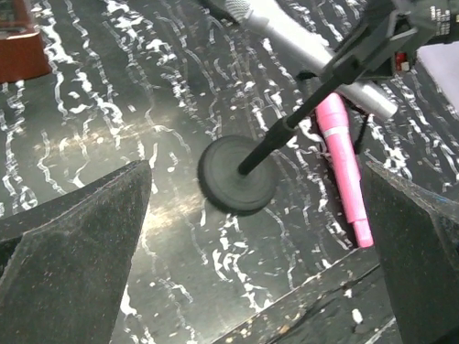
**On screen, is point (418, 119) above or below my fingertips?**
Above

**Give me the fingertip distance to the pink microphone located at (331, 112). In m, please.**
Roughly 0.423 m

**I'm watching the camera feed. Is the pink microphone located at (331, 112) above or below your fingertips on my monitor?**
Above

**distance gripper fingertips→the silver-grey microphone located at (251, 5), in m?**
Roughly 0.282 m

